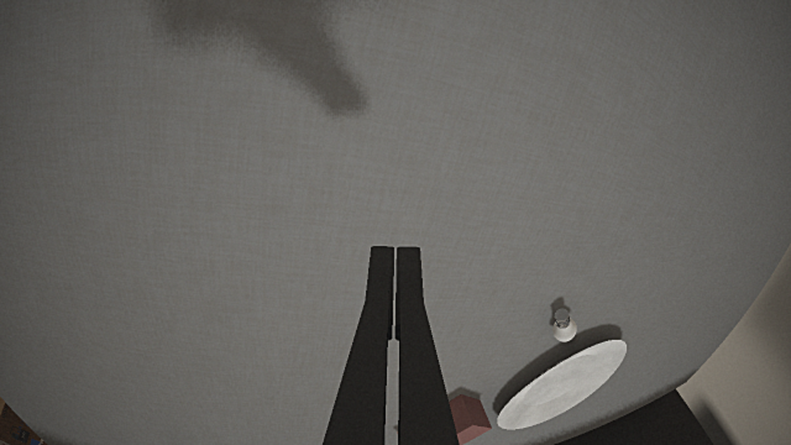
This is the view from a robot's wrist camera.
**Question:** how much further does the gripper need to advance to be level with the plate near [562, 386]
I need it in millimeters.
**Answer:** about 107 mm

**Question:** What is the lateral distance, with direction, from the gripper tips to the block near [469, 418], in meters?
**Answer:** 0.074 m to the right

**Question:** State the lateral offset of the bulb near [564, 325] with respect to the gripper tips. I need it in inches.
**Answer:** 5.9 in to the right

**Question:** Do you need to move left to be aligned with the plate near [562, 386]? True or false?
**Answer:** false

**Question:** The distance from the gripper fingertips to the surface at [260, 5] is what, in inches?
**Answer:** about 4.8 in

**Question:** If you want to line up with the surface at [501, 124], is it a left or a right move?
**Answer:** right

